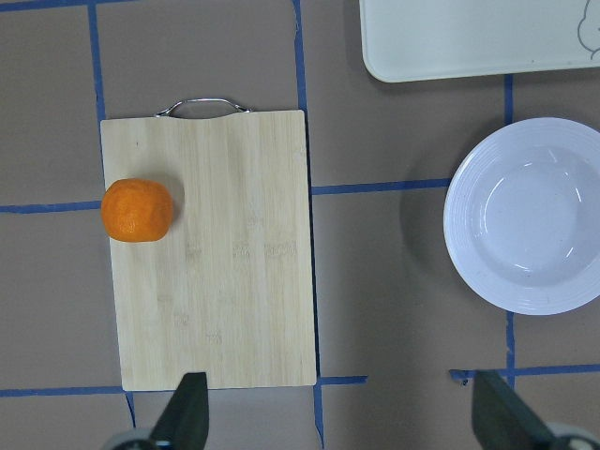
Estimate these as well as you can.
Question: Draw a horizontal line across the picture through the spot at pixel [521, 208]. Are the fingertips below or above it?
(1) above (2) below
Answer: 2

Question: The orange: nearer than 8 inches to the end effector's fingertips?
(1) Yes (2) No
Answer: 2

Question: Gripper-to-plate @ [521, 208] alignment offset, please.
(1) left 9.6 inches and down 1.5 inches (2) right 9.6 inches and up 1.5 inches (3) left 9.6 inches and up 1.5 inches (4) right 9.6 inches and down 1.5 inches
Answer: 2

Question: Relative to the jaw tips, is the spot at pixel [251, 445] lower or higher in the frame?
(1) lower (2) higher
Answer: 1

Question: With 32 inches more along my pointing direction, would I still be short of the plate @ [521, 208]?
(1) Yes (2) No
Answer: 2

